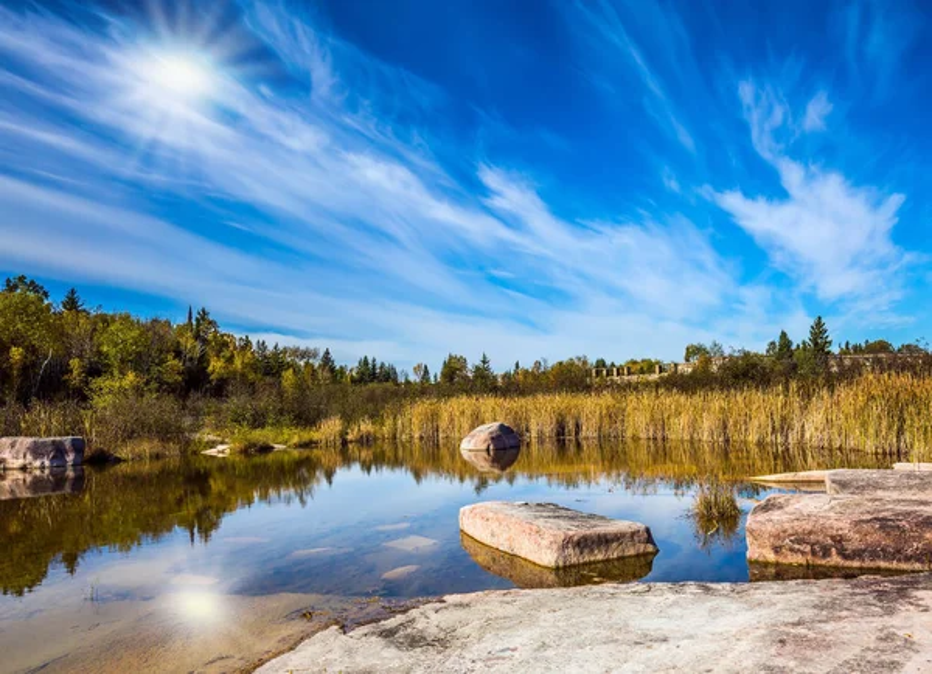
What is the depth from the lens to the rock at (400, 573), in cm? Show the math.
Opposite edges: (381, 578), (419, 566)
Actual size parallel to the image plane: about 32.6 cm
Size in the image = sqrt((419 - 381)^2 + (578 - 566)^2) = 40 px
Focal length: about 630 px
Depth = focal length * actual size / size in the image = 630 * 32.6 / 40 = 513.5 cm
